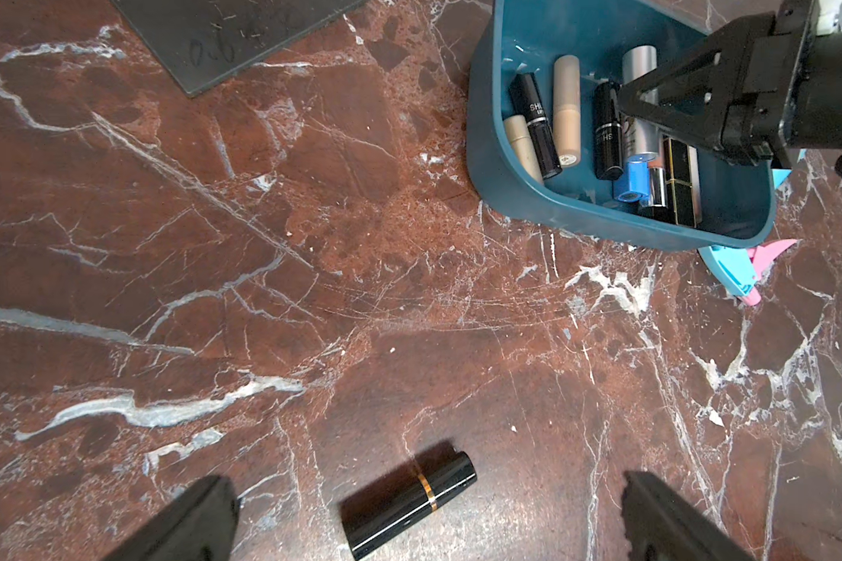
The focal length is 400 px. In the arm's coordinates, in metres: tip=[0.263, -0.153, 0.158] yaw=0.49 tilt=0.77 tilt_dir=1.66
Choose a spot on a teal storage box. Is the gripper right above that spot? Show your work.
Teal storage box: pixel (560, 12)
Going straight down, the gripper lands at: (335, 421)
Gap right in the image: about 0.148 m
Gap up in the image: about 0.270 m
Image right, in the arm's axes = (cos(yaw), sin(yaw)) = (cos(0.49), sin(0.49)) = (0.882, 0.471)
Image up, in the arm's axes = (-sin(yaw), cos(yaw)) = (-0.471, 0.882)
Move = gap right * image right + gap up * image up = 0.148 * (0.882, 0.471) + 0.270 * (-0.471, 0.882) = (0.003, 0.308) m
New position = tip + move = (0.263, -0.153) + (0.003, 0.308) = (0.266, 0.155) m
Length of the move = sqrt(0.003^2 + 0.308^2) = 0.308 m
Lined up (within 0.02 m)? 0.308 >= 0.02, so no
